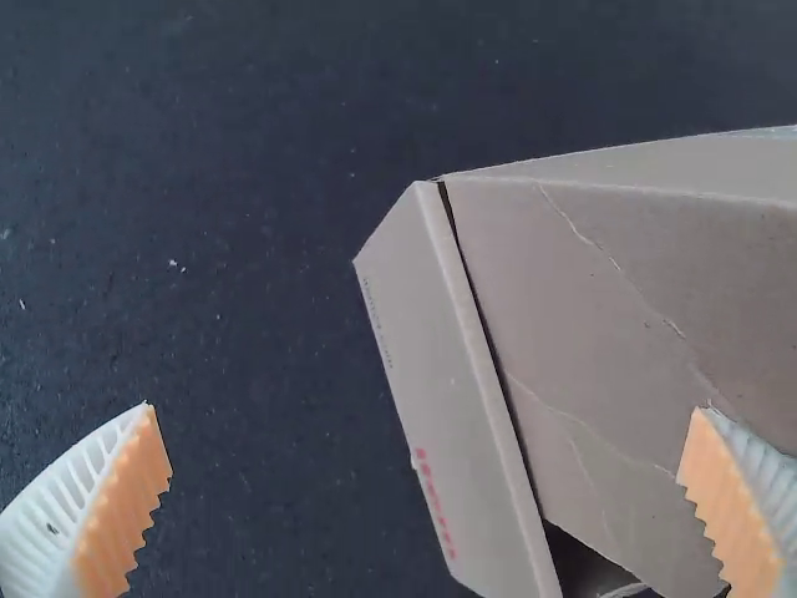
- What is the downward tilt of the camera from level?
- About 71°
